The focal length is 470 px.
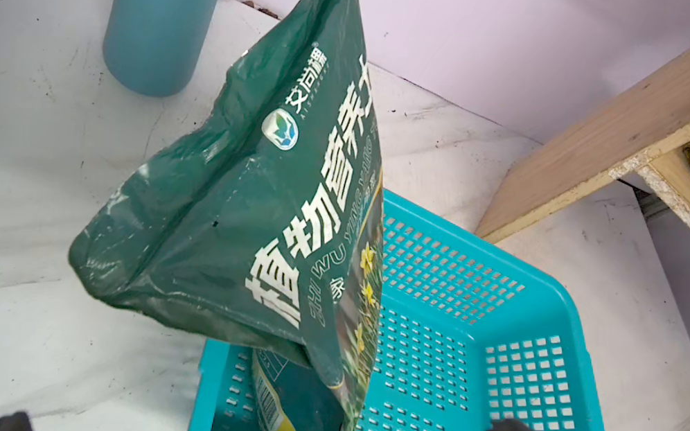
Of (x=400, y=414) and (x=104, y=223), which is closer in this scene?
(x=104, y=223)

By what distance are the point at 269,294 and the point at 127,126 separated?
344mm

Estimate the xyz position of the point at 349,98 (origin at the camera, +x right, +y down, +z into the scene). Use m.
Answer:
(0.000, -0.053, 0.223)

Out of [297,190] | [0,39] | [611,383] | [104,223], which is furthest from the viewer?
[611,383]

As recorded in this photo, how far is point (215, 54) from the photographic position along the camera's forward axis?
0.541m

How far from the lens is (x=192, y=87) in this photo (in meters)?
0.500

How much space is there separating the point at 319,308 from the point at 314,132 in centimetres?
7.0

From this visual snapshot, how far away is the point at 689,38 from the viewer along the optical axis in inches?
27.12

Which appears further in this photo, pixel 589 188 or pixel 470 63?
pixel 470 63

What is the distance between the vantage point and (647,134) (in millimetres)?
502

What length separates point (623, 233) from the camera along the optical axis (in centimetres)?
86.8

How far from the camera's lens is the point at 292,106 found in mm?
181

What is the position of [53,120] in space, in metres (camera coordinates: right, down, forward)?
(-0.275, -0.083, 0.396)

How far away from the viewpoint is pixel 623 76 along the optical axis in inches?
28.99

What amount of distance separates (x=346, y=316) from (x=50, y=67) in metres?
0.392

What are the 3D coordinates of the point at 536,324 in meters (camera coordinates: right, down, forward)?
(0.181, 0.098, 0.504)

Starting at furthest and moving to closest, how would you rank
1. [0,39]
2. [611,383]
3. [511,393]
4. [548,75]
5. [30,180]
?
[548,75]
[611,383]
[511,393]
[0,39]
[30,180]

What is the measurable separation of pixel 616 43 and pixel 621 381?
420 millimetres

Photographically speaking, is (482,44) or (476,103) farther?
(476,103)

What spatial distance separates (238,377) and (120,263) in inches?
9.79

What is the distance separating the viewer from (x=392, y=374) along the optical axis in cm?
47.4

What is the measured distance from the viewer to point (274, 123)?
17.2 centimetres
